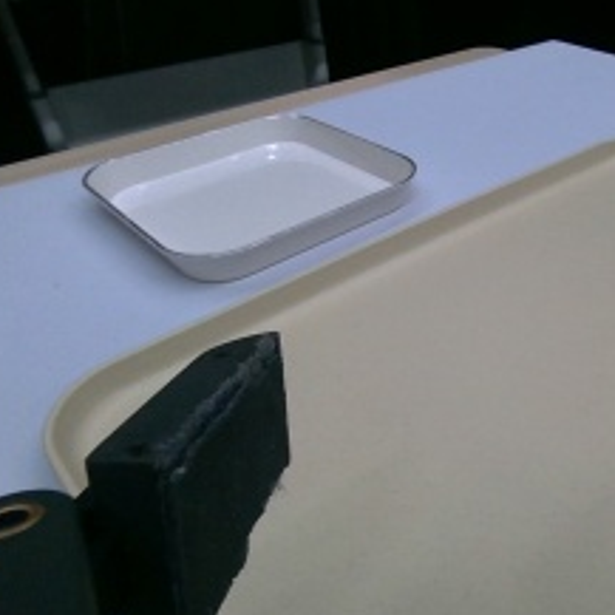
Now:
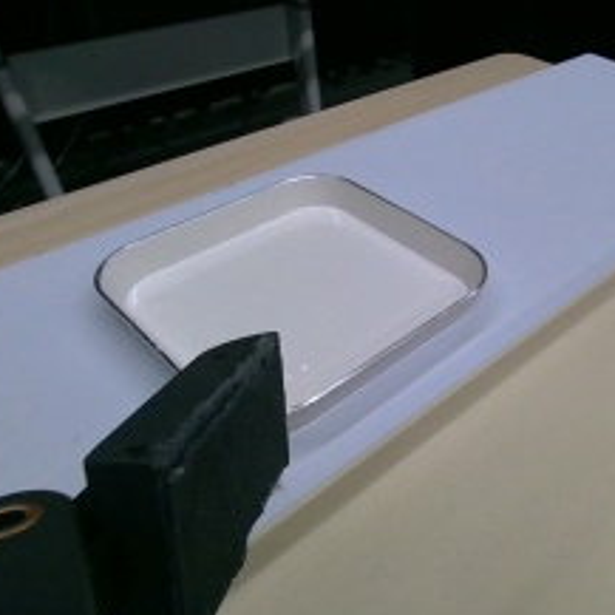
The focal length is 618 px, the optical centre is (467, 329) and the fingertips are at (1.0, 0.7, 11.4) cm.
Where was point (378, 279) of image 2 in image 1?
[325, 187]
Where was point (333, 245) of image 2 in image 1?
[292, 166]
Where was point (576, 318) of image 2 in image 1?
[487, 205]
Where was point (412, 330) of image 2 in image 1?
[337, 205]
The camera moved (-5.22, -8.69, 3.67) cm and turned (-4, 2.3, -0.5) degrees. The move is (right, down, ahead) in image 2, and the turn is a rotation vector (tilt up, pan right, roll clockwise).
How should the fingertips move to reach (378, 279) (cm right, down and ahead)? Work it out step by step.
In image 1: (325, 187)
Lens distortion: small
With the camera's turn undone = (325, 187) rotated by (4, -2.3, 0.5) degrees = (297, 138)
Disparity in y = 138 - 279 = -141 px
Pixels from centre = 138 - 329 = -191 px
Depth = (focal length × move down - pixels from centre × move ahead) / disparity = (618 × (-8.69) - (-191) × 3.67) / (-141) = (-5370.42 - (-700.97)) / (-141) = -4669.45 / (-141) = 33.1 cm
Right of the camera = (x - centre x) × depth / focal length = (378 - 467) × 33.1 / 618 = -4.8 cm
Down from the camera = (y - centre y) × depth / focal length = (279 - 329) × 33.1 / 618 = -2.7 cm
Offset = (right, down, depth) - fingertips = (-4.8, -2.7, 33.1) - (1.0, 0.7, 11.4) = (-5.8, -3.4, 21.7) cm
Between the fingers? no
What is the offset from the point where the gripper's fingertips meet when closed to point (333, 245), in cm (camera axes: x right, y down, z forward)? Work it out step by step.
In image 1: (292, 166)
Lens distortion: small
With the camera's turn undone = (292, 166) rotated by (4, -2.3, 0.5) degrees = (262, 115)
Disparity in y = 115 - 245 = -130 px
Pixels from centre = 115 - 329 = -214 px
Depth = (focal length × move down - pixels from centre × move ahead) / disparity = (618 × (-8.69) - (-214) × 3.67) / (-130) = (-5370.42 - (-785.38)) / (-130) = -4585.04 / (-130) = 35.3 cm
Right of the camera = (x - centre x) × depth / focal length = (333 - 467) × 35.3 / 618 = -7.7 cm
Down from the camera = (y - centre y) × depth / focal length = (245 - 329) × 35.3 / 618 = -4.8 cm
Offset = (right, down, depth) - fingertips = (-7.7, -4.8, 35.3) - (1.0, 0.7, 11.4) = (-8.7, -5.5, 23.9) cm
Between the fingers? no
